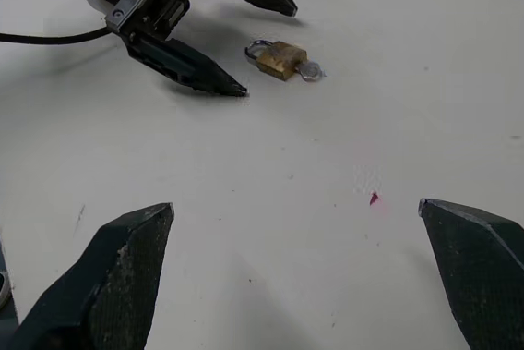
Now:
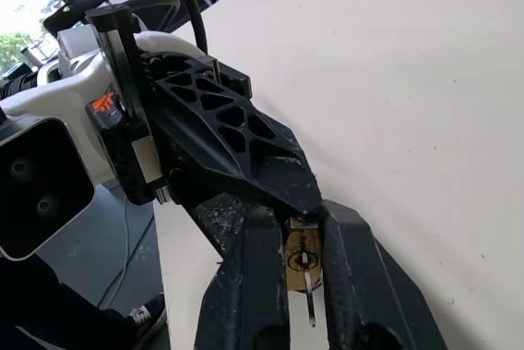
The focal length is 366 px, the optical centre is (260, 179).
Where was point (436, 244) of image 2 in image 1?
[275, 139]
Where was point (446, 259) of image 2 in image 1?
[283, 150]
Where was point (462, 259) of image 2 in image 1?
[296, 148]
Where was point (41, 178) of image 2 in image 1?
out of view
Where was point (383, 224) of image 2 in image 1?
[229, 129]
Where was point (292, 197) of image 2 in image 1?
moved
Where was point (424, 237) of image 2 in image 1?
[265, 135]
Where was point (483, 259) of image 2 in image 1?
[312, 146]
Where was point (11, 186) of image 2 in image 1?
out of view
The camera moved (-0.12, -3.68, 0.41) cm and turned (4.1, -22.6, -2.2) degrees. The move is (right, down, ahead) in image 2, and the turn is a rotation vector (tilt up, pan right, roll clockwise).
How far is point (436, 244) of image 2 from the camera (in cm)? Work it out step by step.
Same point in image 1: (275, 139)
Lens distortion: small
With the camera's turn undone = (275, 139) rotated by (-4.1, 22.6, 2.2) degrees = (431, 167)
Disparity in y = 167 - 244 = -77 px
Pixels from centre = 167 - 179 = -12 px
Depth = (focal length × move down - pixels from centre × move ahead) / disparity = (366 × (-3.68) - (-12) × 0.41) / (-77) = (-1346.88 - (-4.92)) / (-77) = -1341.96 / (-77) = 17.4 cm
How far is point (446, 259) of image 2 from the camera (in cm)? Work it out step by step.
Same point in image 1: (283, 150)
Lens distortion: small
With the camera's turn undone = (283, 150) rotated by (-4.1, 22.6, 2.2) degrees = (440, 179)
Disparity in y = 179 - 259 = -80 px
Pixels from centre = 179 - 179 = 0 px
Depth = (focal length × move down - pixels from centre × move ahead) / disparity = (366 × (-3.68) - 0 × 0.41) / (-80) = (-1346.88 - 0) / (-80) = -1346.88 / (-80) = 16.8 cm
